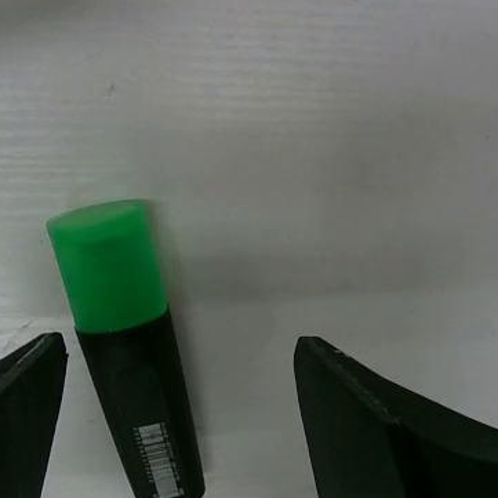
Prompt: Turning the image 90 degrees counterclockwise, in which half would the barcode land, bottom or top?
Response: bottom

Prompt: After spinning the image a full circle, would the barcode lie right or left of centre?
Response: left

